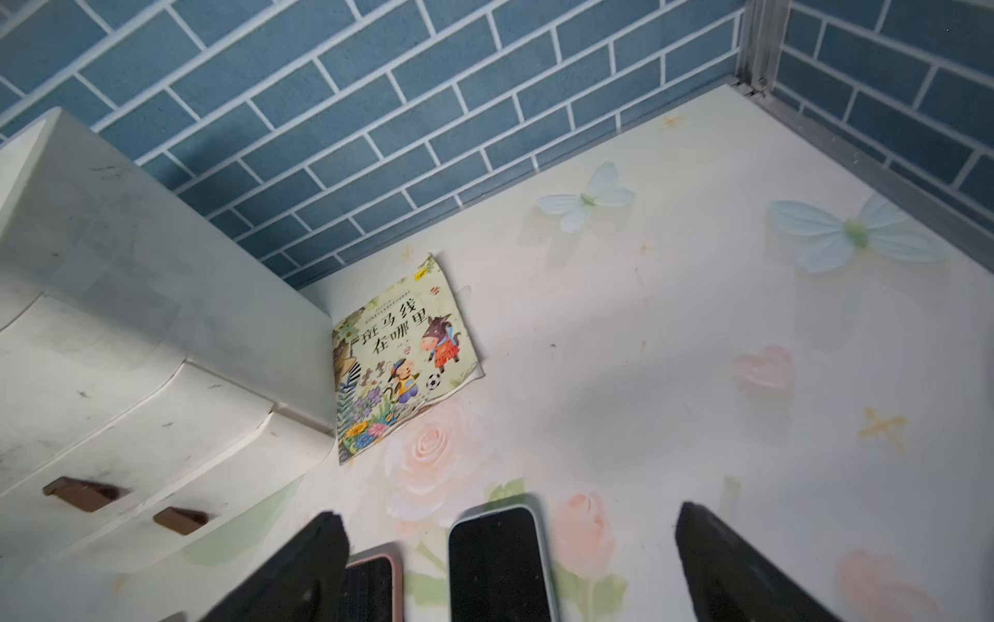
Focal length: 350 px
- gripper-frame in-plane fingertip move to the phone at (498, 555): 0.1 inches to the left; 6.4 inches down
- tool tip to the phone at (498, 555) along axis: 3.6 inches
